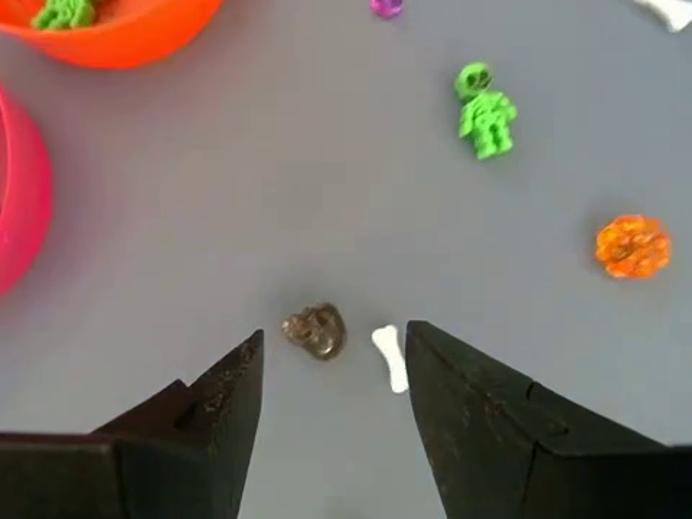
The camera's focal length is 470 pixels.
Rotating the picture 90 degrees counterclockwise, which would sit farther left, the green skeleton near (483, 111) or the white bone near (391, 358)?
The green skeleton
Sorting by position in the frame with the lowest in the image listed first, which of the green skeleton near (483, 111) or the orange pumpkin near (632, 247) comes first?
The orange pumpkin
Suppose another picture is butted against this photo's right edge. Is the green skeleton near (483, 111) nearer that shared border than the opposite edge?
Yes
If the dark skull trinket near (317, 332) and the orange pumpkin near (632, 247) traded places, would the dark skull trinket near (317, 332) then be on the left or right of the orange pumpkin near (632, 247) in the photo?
Right
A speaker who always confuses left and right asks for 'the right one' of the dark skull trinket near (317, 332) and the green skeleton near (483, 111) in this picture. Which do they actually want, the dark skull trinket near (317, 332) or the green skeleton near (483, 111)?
The dark skull trinket
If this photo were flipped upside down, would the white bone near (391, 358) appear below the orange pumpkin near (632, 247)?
No
